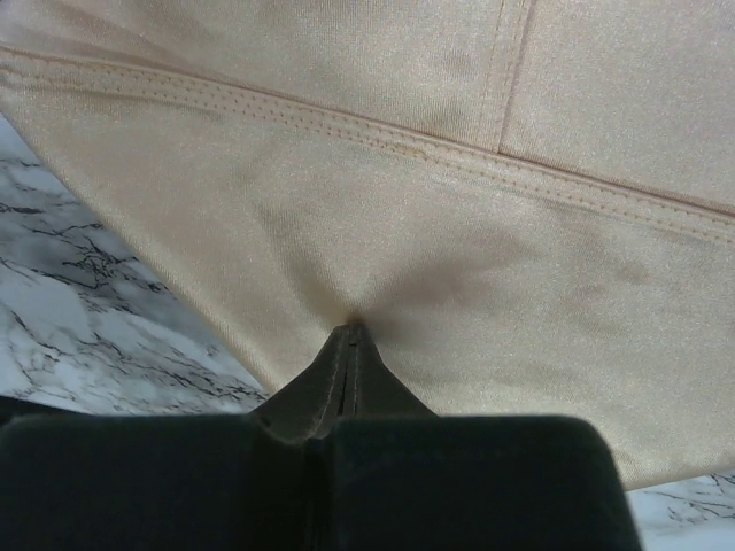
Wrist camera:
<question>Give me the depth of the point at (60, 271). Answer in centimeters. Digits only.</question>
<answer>17.9</answer>
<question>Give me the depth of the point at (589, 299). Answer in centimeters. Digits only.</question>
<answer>13.8</answer>
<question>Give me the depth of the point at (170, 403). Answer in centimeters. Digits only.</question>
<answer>20.4</answer>
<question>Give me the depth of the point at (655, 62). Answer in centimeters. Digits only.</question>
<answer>10.9</answer>
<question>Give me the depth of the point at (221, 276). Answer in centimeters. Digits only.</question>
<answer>15.0</answer>
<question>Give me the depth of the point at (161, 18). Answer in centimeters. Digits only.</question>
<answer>11.9</answer>
